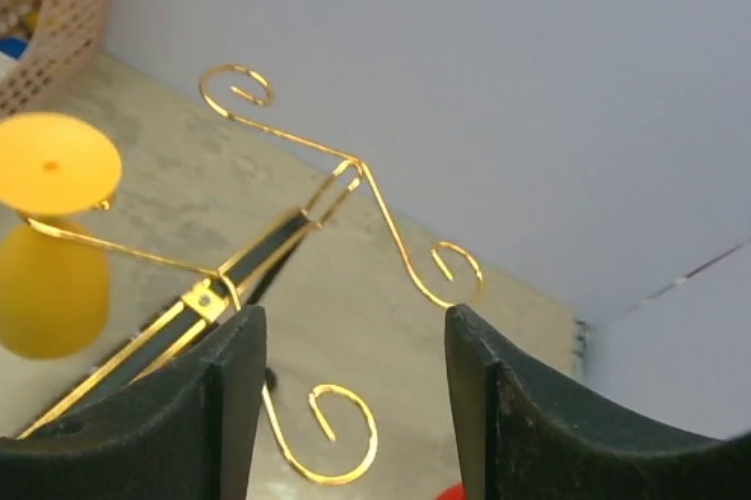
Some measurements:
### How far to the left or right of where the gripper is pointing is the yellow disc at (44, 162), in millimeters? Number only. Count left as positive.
+178

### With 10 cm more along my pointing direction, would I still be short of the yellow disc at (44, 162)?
Yes.

